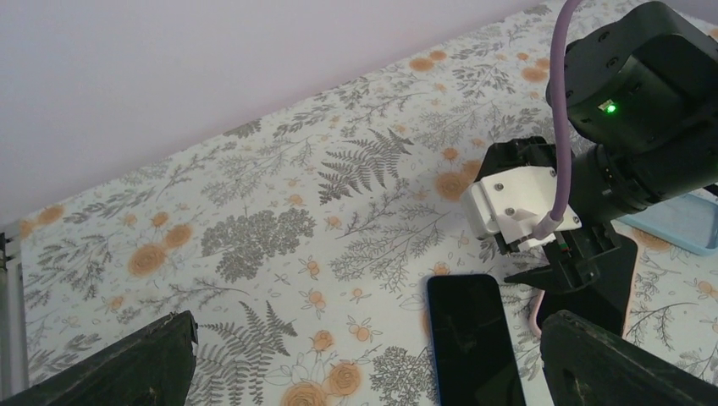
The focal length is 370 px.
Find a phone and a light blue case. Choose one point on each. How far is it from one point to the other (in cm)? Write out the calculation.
Phone: at (474, 359), depth ≈ 32.1 cm
Light blue case: at (679, 220), depth ≈ 40.4 cm
Gap in the image plane ≈ 28.1 cm
Depth gap = 40.4 - 32.1 = 8.3 cm
Straight-line distance = √(gap in the image plane² + depth gap²) = √(28.1² + 8.3²) = 29.3 cm
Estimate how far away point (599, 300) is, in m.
0.349
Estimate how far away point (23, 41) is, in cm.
35.1
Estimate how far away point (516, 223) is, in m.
0.255
